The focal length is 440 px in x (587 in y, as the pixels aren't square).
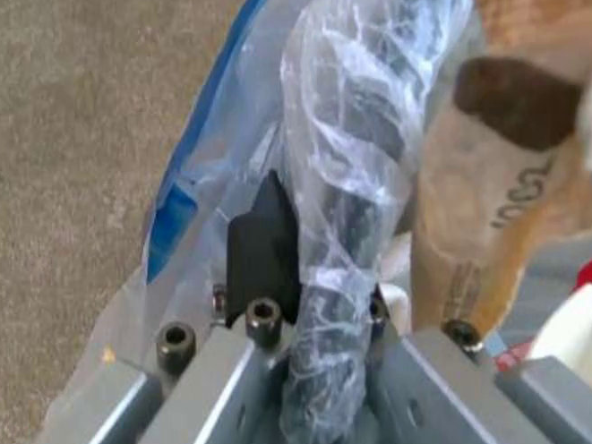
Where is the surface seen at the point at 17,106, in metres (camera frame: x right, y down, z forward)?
(-0.263, -0.082, 0.382)

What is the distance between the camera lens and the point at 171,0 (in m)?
0.493

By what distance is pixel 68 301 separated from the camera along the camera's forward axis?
357mm

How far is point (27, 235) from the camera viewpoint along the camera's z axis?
0.356 meters

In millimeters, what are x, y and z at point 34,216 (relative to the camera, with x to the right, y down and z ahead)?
(-232, -4, 363)

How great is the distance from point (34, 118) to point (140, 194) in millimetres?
112

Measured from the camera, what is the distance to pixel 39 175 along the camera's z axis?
374 mm

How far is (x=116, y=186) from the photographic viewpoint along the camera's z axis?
405 millimetres

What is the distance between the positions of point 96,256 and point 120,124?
0.352 ft

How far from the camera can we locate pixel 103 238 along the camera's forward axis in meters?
0.386

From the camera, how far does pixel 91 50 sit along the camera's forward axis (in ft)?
1.414

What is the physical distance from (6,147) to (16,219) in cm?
5.4

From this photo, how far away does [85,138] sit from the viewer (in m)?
0.403

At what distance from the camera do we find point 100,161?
0.404 metres

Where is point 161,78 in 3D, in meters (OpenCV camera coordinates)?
(-0.147, -0.117, 0.460)
